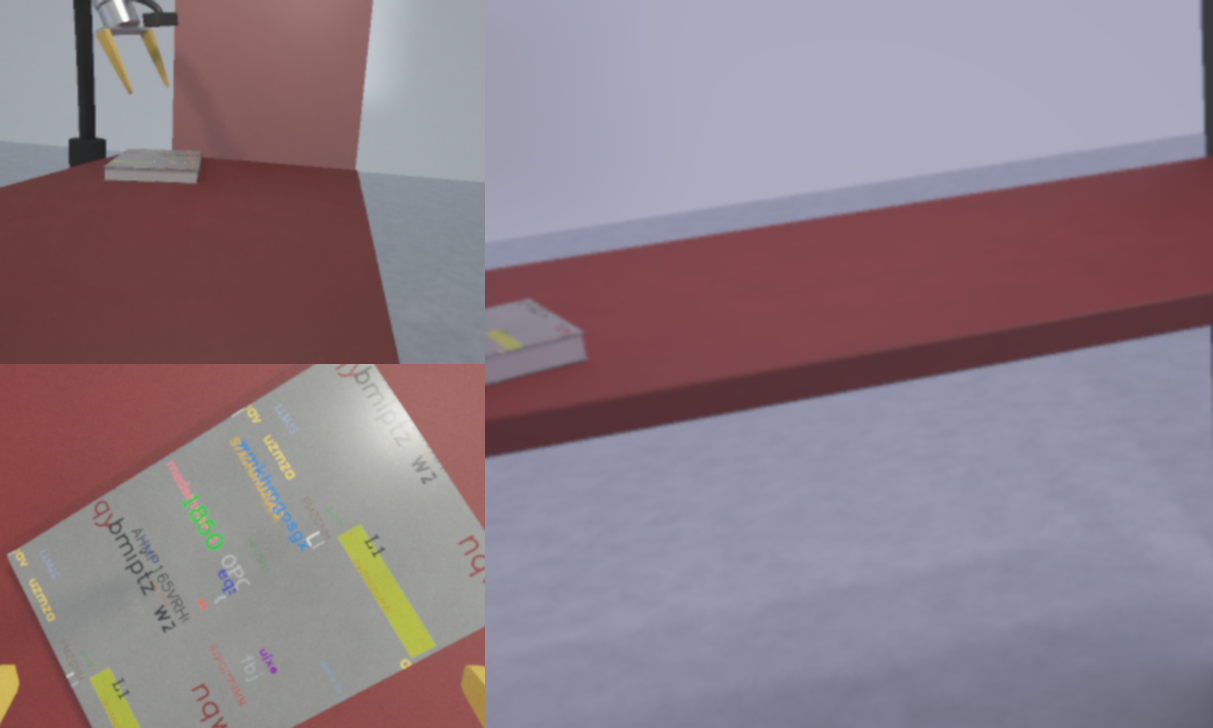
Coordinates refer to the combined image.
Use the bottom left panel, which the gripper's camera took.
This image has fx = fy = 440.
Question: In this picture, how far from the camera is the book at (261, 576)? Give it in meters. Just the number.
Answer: 0.237

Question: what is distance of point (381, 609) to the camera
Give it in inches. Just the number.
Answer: 9.1

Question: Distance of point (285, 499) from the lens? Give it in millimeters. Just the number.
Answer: 235

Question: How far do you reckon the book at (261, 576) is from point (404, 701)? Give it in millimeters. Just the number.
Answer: 105

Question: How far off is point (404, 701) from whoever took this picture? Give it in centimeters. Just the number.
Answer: 25.4

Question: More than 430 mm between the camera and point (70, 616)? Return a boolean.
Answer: false

